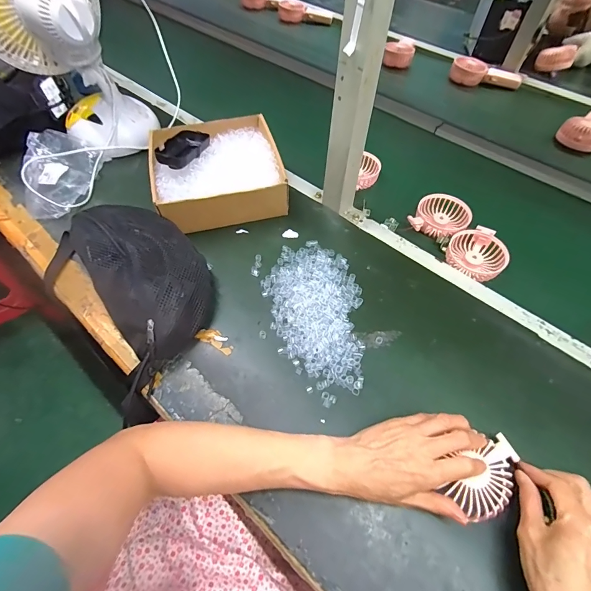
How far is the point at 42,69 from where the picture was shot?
62.1 cm

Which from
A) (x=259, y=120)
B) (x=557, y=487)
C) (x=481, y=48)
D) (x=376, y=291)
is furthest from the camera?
(x=481, y=48)

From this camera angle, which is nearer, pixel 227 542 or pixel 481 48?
pixel 227 542

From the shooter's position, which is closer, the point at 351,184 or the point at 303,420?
the point at 303,420

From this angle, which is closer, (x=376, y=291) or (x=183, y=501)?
(x=183, y=501)

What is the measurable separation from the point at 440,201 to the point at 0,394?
1436 millimetres

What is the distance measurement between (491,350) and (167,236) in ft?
1.554

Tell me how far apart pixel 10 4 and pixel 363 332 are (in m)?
0.709

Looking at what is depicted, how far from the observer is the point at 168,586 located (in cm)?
39.5

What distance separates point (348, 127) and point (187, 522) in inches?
21.10

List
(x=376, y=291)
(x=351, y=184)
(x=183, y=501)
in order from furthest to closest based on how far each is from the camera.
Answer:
(x=351, y=184) → (x=376, y=291) → (x=183, y=501)

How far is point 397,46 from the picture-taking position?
0.980 m

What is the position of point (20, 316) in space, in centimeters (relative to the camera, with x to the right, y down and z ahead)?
(-94.5, 7.2, 120.1)

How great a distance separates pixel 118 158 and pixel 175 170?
0.673 feet

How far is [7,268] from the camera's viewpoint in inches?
42.25

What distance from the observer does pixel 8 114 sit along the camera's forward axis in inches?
26.17

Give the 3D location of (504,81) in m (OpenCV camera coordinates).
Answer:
(0.547, -0.560, 0.912)

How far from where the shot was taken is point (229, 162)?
0.562 meters

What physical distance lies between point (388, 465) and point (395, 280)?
0.269 metres

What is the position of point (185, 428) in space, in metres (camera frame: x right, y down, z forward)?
(-0.112, 0.134, 0.353)

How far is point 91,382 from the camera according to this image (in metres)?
1.141

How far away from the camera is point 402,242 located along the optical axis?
0.574 metres

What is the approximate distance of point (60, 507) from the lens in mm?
270
